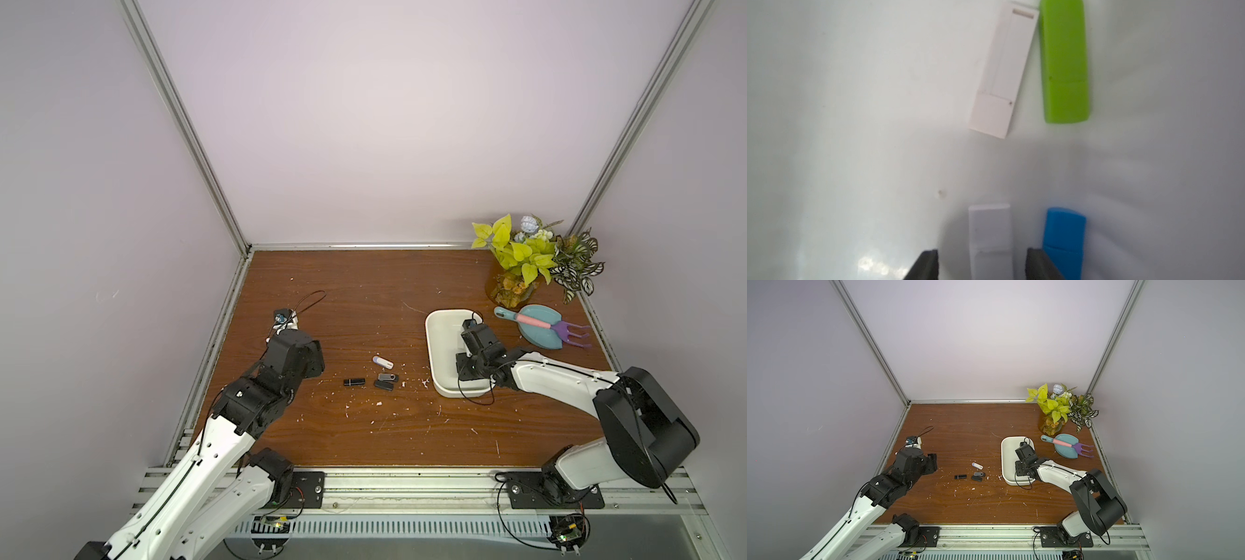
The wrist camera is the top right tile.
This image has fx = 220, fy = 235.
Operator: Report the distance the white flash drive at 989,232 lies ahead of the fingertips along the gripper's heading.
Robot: 11 mm
